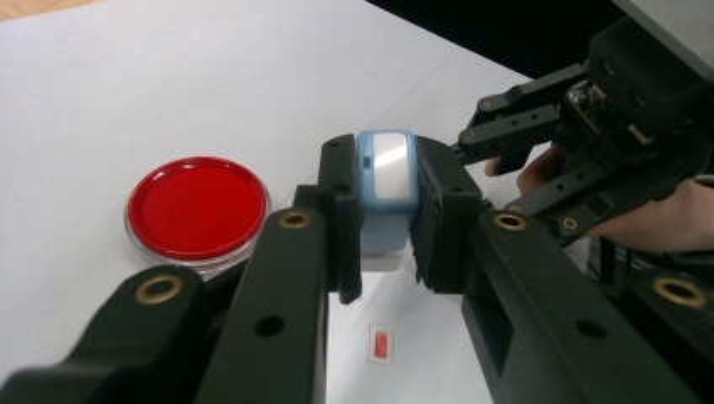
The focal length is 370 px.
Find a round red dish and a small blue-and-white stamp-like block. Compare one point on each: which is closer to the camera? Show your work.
Round red dish: pixel (197, 206), depth ≈ 21.2 cm
Small blue-and-white stamp-like block: pixel (384, 147), depth ≈ 9.8 cm
Compare the depths: 9.8 < 21.2
Closer to the camera: small blue-and-white stamp-like block
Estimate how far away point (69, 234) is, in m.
0.20
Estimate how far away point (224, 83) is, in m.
0.32
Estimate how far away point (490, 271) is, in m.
0.07
